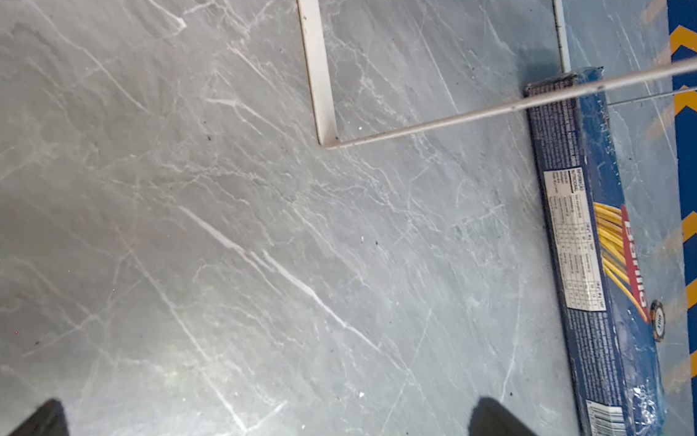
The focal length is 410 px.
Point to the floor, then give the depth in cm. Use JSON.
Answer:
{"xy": [78, 146], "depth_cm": 12.3}

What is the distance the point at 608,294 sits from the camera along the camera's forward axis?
34.3cm

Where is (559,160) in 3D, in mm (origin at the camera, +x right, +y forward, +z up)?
(149, 334, 41)

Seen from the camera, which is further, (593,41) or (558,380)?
(593,41)

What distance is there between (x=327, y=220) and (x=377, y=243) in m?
0.036

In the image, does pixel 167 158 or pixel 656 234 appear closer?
pixel 167 158

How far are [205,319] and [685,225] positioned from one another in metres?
0.720

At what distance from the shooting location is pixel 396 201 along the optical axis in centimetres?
23.6

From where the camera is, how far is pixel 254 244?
0.172 metres

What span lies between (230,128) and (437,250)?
14.7cm

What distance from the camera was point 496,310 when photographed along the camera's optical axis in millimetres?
304

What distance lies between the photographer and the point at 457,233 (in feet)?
0.904

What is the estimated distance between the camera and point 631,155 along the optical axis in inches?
19.92

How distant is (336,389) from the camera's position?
0.667 ft

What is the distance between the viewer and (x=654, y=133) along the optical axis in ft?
1.856

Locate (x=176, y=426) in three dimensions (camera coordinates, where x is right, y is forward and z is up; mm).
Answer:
(-64, 148, -71)

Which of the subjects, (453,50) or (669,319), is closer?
(453,50)

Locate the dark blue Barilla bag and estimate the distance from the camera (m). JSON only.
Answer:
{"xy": [598, 260], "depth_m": 0.339}
